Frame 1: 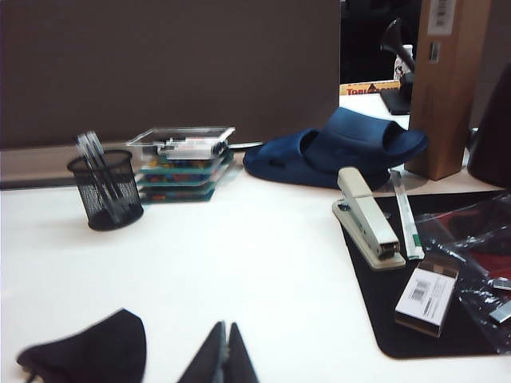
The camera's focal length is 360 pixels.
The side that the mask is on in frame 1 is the left.
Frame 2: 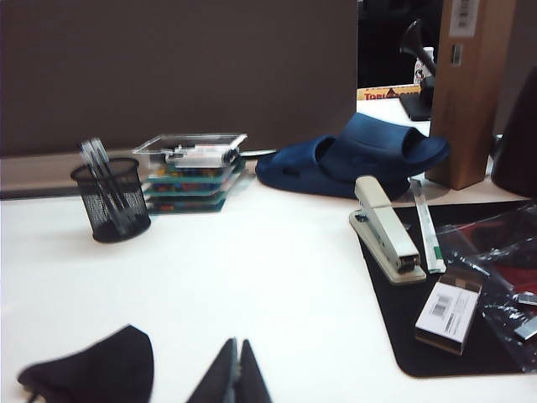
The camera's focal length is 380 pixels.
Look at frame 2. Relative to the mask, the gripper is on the right.
